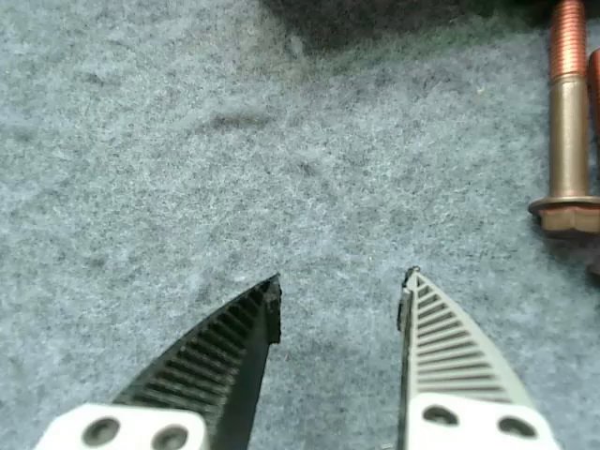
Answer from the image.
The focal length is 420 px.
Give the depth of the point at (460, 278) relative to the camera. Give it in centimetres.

About 13.3 cm.

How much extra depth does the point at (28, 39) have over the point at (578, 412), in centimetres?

4.2 cm more distance.

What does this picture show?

An open gripper with two ribbed fingers, one black and one light grey, is over a grey felt-like surface, with a flanged metal bolt and part of another reddish threaded piece at the right edge.

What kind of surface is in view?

Grey, felt-like fabric

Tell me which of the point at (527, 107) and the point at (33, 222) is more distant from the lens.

The point at (33, 222) is more distant.

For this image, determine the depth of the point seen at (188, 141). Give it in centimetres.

Approximately 15.1 cm.

